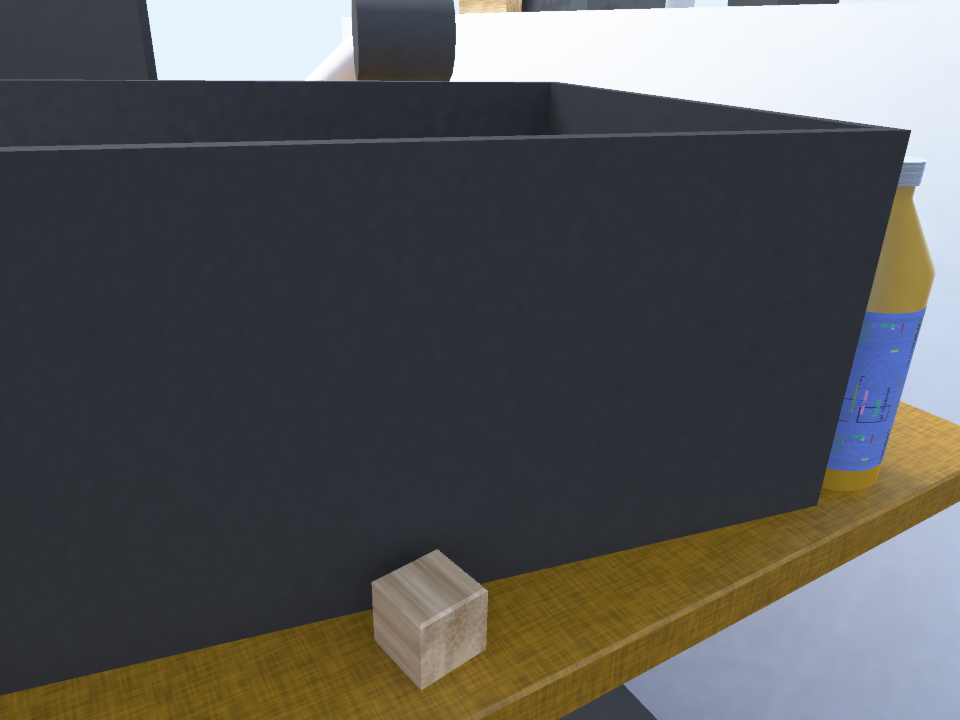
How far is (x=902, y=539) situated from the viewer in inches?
32.81

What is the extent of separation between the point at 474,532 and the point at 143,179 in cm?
21.5

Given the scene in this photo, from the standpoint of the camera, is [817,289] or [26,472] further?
[817,289]

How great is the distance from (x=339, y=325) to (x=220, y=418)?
60 millimetres

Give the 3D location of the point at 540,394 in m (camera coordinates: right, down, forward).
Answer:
(0.028, 0.016, 0.340)

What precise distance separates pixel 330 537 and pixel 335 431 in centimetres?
5.4

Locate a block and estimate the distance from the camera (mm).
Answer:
(429, 617), 301 mm

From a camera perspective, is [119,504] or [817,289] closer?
[119,504]

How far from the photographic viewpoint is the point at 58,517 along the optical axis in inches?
11.17

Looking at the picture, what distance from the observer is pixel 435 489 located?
34.1 centimetres

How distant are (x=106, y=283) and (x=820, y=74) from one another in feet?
2.645

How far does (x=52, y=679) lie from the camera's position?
1.018 feet

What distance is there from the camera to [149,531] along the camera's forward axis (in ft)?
0.982

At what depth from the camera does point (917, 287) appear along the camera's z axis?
407mm

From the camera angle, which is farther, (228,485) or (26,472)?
(228,485)

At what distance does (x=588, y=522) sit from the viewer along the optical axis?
38.3 centimetres

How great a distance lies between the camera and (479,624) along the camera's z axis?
1.058 ft

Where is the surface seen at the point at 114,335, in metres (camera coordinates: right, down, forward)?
(-0.133, -0.009, 0.265)
